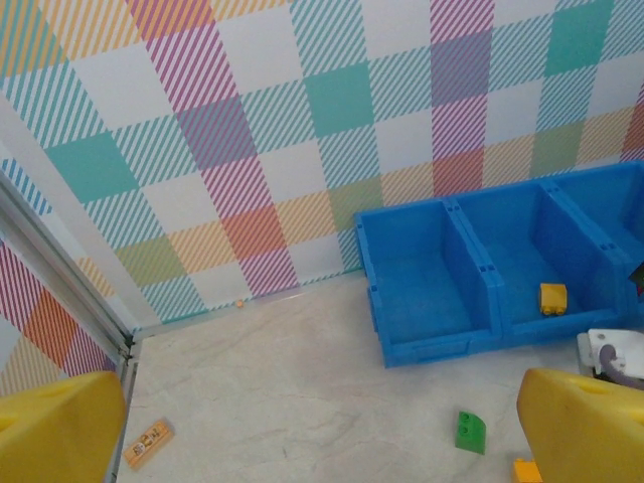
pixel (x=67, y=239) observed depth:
587 millimetres
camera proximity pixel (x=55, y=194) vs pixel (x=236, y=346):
pixel (x=55, y=194)
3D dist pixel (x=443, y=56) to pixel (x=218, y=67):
300 millimetres
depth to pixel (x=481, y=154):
641 millimetres
